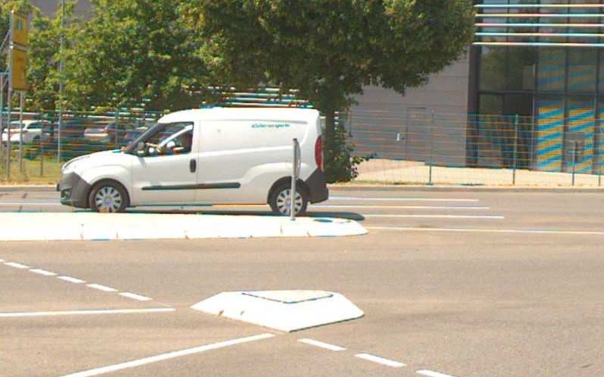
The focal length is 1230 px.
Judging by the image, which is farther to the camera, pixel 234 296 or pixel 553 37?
pixel 553 37

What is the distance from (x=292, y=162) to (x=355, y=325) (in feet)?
34.5

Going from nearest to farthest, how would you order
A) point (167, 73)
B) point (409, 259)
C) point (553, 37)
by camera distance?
point (409, 259) < point (167, 73) < point (553, 37)

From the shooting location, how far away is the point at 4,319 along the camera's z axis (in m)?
10.7

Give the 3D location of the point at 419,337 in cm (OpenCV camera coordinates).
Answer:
(98, 120, 1027)

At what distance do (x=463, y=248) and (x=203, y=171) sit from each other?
5.47m

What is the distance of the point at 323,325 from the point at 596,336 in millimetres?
2360

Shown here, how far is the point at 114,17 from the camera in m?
42.3

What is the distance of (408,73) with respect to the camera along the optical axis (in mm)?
32108

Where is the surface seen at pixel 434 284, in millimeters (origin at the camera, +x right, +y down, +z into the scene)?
(1477, 1023, 13675)

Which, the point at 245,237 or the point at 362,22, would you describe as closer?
the point at 245,237

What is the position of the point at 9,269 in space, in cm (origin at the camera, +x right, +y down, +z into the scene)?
(-338, 89, 1434)

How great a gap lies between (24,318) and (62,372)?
2.50 m

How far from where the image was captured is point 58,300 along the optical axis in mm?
11974

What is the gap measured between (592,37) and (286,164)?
3689 cm

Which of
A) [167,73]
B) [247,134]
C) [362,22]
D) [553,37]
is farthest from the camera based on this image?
[553,37]

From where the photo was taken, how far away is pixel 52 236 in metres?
17.4

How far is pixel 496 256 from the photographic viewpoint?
16393mm

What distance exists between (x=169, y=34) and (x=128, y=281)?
2682 centimetres

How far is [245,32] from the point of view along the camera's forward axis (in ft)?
97.5

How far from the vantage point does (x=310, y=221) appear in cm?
1945

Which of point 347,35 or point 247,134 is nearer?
point 247,134

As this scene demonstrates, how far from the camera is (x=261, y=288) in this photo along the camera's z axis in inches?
516
